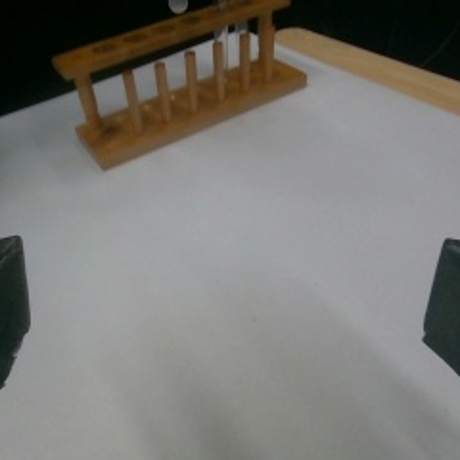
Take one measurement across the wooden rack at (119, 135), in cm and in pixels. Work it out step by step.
True size ≈ 20.3 cm
Edge pixels: (85, 111), (273, 48)
Size in pixels = sqrt((273 - 85)^2 + (111 - 48)^2) = 198 px
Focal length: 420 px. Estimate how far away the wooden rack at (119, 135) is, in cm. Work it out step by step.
Distance = focal length * true size / size in pixels = 420 * 20.3 / 198 = 43.1 cm
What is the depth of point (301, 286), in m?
0.264
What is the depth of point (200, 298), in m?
0.267
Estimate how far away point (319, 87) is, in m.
0.445
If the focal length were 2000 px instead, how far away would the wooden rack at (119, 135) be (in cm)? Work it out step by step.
Distance = focal length * true size / size in pixels = 2000 * 20.3 / 198 = 205.1 cm
